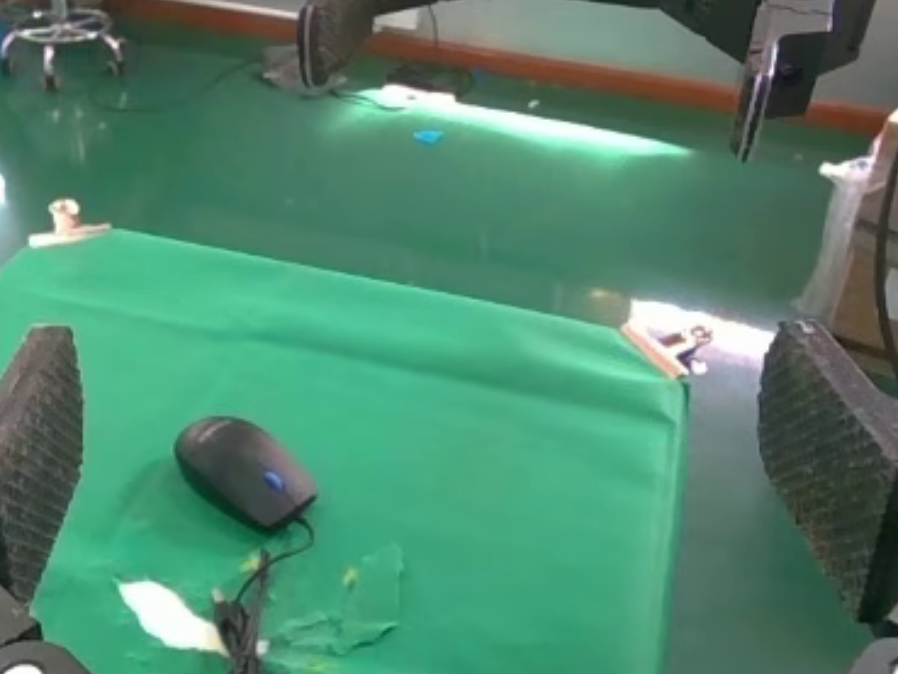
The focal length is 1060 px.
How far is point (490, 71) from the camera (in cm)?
293.5
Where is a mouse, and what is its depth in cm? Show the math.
Location: (247, 470)
Edges: (212, 503), (276, 440)
Size in the image = sqrt((276 - 212)^2 + (503 - 440)^2) = 90 px
Real size ≈ 5.8 cm
Depth = focal length * real size / size in the image = 1060 * 5.8 / 90 = 68.3 cm
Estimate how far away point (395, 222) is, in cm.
228.1
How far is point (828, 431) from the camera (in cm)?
13.6
